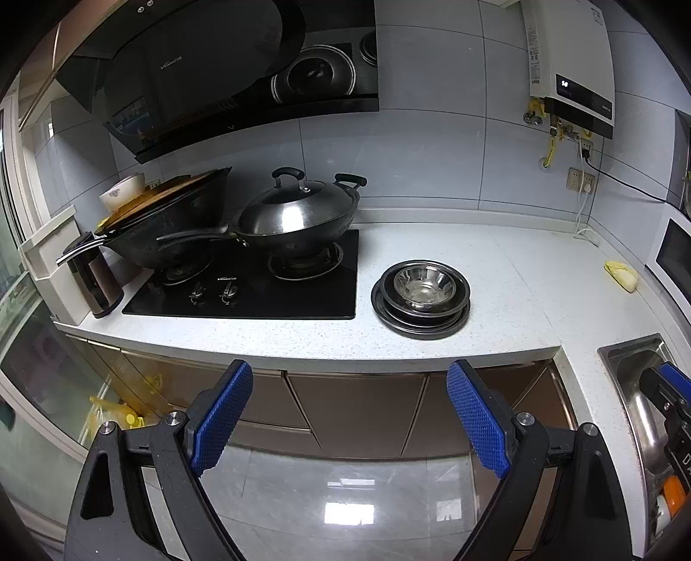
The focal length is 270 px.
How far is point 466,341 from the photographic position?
17.28 inches

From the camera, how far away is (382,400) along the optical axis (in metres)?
0.52

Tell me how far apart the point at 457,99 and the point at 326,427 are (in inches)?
38.42

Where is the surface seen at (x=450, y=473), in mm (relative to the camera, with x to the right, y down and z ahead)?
(430, 747, 805)

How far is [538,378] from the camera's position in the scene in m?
0.46

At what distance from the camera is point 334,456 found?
83.3cm

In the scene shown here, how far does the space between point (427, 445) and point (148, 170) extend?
56.05 inches

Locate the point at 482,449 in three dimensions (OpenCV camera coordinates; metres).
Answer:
(0.045, 0.053, 0.065)

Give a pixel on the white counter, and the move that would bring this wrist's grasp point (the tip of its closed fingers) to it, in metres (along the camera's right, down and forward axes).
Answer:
(496,276), offset (0.377, -0.062, 0.444)

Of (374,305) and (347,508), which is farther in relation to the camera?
(347,508)

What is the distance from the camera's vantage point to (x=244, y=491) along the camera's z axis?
777mm

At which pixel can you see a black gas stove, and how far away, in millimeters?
[259,279], 627 millimeters

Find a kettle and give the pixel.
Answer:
(94, 276)

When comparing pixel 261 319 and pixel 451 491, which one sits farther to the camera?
pixel 451 491

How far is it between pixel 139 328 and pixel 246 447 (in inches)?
28.82

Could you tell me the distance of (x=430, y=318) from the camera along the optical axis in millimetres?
441

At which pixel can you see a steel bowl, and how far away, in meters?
(425, 282), 0.528 meters

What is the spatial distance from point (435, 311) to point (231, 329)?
0.40m

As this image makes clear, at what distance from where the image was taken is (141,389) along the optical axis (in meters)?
0.68

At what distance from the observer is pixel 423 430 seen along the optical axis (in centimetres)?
63.4

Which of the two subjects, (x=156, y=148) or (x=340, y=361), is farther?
(x=156, y=148)
